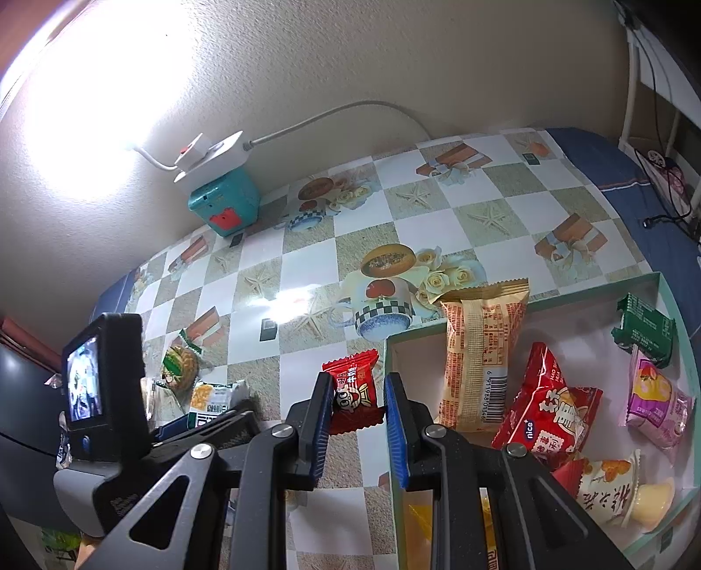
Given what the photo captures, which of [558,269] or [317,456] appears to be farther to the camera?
[558,269]

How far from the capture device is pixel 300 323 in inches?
9.85

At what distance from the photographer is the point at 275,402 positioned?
0.221 metres

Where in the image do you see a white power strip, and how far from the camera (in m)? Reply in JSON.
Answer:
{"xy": [210, 153], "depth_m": 0.261}

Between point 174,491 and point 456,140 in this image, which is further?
point 456,140

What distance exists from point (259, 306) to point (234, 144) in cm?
19.5

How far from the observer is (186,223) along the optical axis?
398mm

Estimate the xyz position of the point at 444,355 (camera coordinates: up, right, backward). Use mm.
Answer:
(-35, 67, -193)

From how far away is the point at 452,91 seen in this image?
266 millimetres

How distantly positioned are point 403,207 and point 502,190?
12.0 cm

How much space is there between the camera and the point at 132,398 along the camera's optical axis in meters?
0.094

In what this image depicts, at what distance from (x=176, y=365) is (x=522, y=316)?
32.4cm

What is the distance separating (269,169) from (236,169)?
62 mm

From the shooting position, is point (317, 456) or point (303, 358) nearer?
point (317, 456)

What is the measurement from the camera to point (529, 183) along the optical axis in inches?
9.74

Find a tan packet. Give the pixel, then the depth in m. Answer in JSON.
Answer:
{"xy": [481, 350], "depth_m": 0.138}

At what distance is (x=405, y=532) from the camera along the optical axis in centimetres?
12.6

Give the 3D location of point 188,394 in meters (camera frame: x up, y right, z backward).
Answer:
(-0.097, -0.189, -0.252)

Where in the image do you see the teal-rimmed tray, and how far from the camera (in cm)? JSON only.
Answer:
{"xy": [547, 303], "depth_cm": 16.5}

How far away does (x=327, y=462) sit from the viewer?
0.185 metres

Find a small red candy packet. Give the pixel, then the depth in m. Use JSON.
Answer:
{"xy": [353, 386], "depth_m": 0.111}
